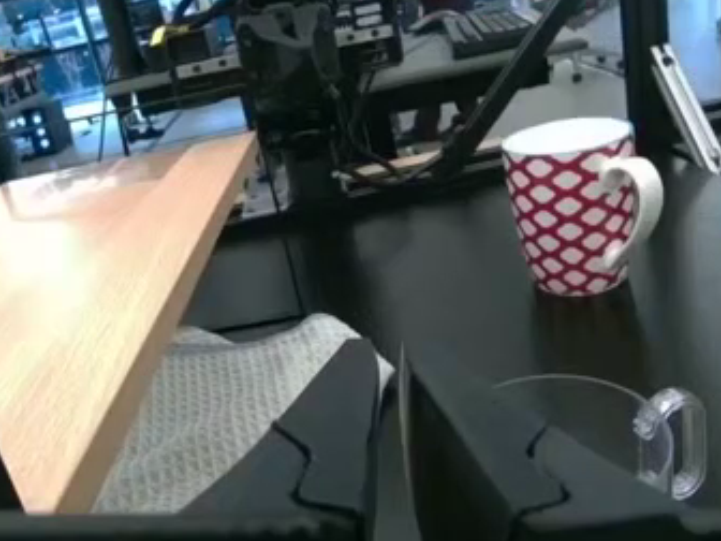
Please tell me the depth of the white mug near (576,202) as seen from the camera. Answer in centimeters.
44.1
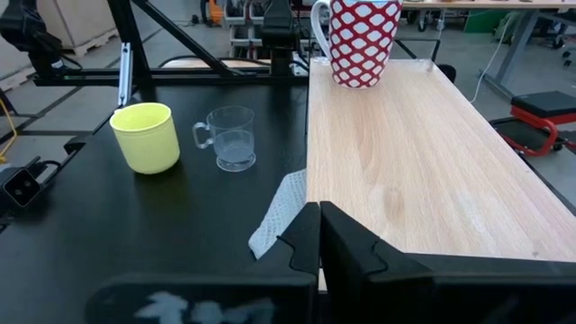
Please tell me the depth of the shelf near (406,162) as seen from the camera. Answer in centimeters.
26.3
